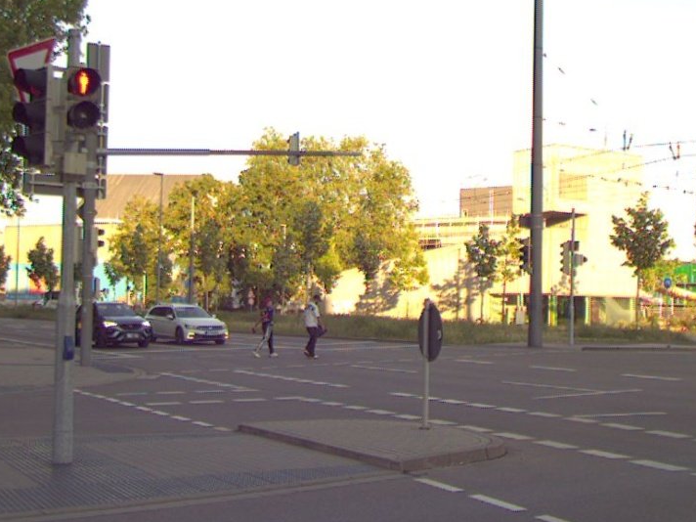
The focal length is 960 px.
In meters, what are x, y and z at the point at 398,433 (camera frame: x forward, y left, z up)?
(9.10, -0.47, -1.57)

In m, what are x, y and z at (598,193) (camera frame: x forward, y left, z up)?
(75.31, -19.39, 5.05)

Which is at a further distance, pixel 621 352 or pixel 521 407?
pixel 621 352

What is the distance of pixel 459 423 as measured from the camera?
33.0 ft

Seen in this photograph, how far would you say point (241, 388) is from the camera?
15.2 meters

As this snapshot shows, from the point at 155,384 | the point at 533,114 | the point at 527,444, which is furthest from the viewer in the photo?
the point at 533,114

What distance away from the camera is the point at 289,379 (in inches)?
667

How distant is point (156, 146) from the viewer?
24.4 metres

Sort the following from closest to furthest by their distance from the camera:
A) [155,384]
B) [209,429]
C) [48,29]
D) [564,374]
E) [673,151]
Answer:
[48,29] < [209,429] < [155,384] < [564,374] < [673,151]

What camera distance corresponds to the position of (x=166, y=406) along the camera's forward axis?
12.7 metres

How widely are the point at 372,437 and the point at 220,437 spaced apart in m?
1.56

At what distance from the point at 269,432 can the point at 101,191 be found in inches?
616

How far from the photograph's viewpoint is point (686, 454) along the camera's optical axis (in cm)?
884

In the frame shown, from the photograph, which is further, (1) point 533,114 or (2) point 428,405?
(1) point 533,114

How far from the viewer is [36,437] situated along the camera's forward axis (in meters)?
9.10

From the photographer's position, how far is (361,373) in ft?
60.7

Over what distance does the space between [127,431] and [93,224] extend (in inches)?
559

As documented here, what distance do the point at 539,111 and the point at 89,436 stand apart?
84.3 feet

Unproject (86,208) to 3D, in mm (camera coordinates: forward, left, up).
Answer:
(23310, 6371, 1223)

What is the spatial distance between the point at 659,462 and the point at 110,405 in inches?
276

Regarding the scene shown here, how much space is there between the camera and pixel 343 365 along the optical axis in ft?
67.6

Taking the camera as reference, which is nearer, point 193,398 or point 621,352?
point 193,398

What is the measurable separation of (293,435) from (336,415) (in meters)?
1.22
